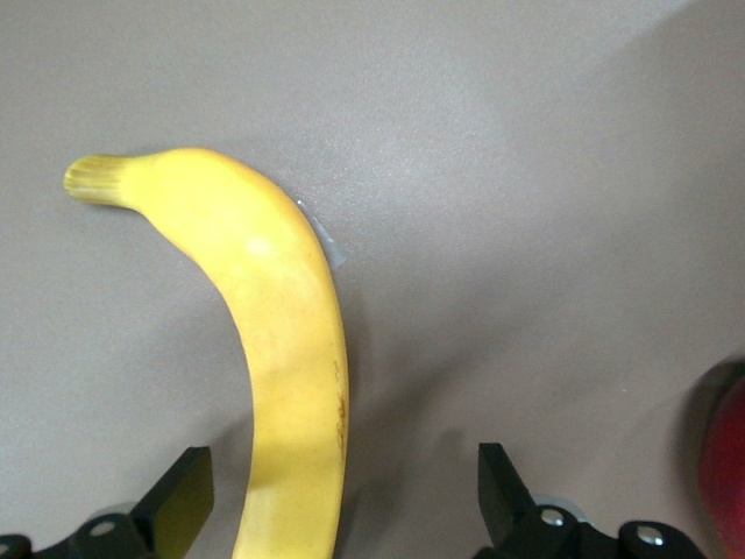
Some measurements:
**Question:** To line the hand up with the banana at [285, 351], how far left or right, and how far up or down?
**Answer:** Left: 1.7 cm; up: 4.4 cm.

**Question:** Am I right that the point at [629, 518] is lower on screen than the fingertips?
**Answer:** Yes.

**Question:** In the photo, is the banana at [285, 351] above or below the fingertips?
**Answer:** Above.

